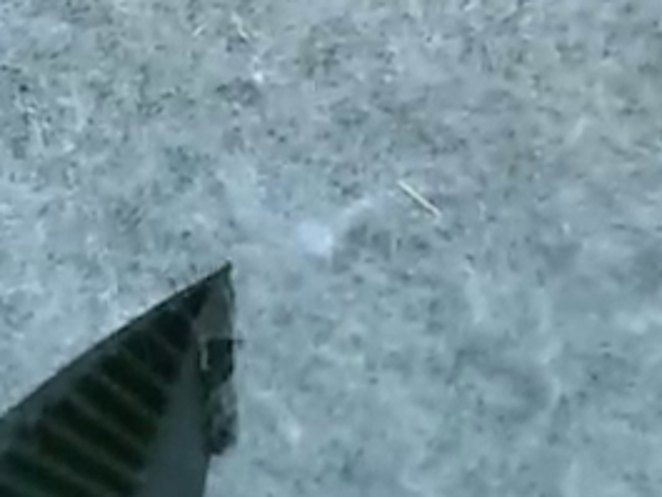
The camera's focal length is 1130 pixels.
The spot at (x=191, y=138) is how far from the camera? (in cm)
It's 14.5 cm away.
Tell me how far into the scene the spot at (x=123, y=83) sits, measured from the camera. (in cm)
14.7 cm from the camera.
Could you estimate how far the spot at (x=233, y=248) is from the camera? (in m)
Estimated at 0.143 m.
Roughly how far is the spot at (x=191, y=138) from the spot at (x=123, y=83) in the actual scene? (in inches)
roughly 0.5 in
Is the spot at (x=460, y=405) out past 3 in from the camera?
Yes.
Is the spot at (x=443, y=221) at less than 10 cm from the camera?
No.
